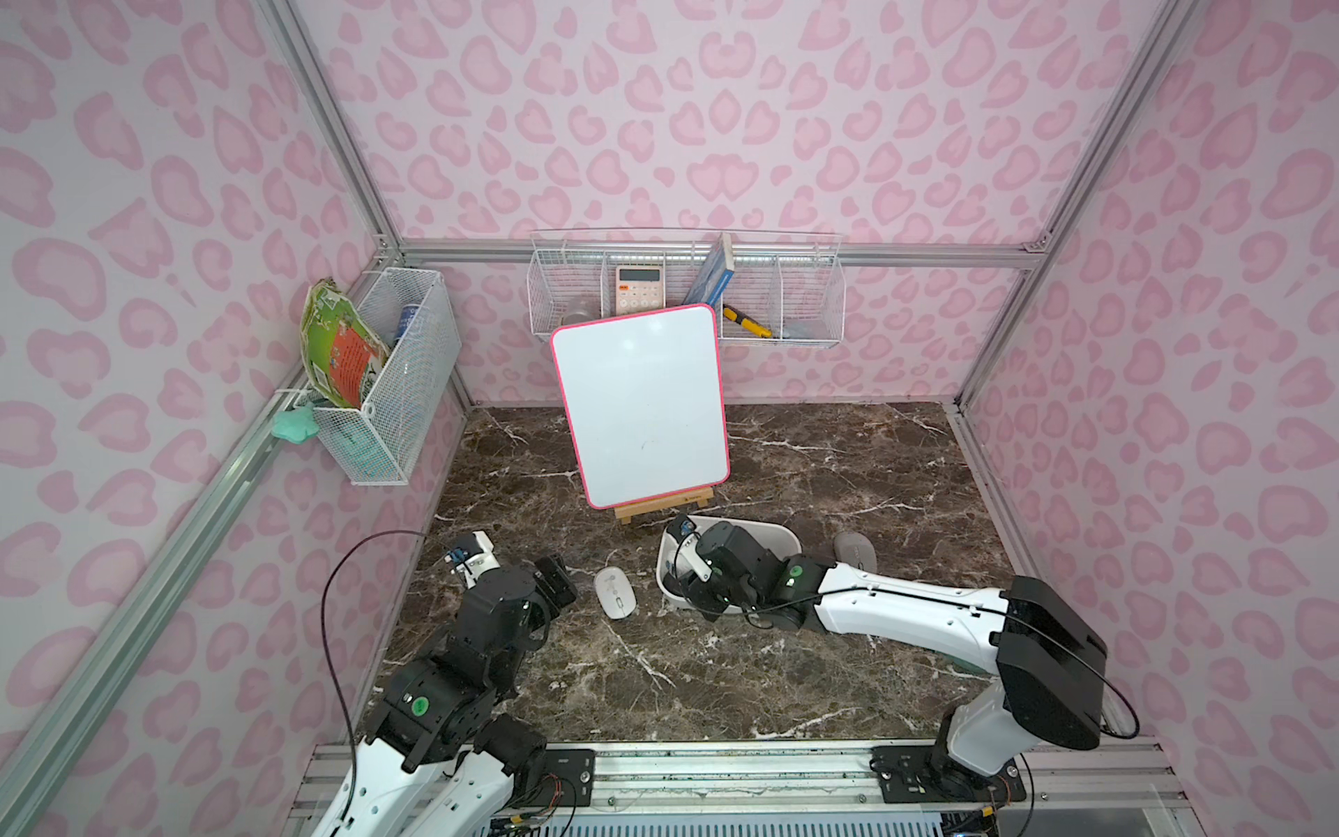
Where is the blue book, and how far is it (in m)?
(713, 277), 0.892 m
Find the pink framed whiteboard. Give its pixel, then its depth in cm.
(637, 432), 95.6 cm
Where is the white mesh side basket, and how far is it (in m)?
(382, 442), 0.747 m
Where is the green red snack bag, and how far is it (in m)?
(342, 351), 0.756 m
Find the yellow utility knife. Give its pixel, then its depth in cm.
(750, 324), 99.5 cm
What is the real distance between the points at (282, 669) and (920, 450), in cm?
119.0
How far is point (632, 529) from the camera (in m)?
1.019
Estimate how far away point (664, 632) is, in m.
0.889
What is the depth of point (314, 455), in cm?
78.9
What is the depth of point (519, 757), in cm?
64.5
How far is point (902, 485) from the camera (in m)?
1.082
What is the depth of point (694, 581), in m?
0.721
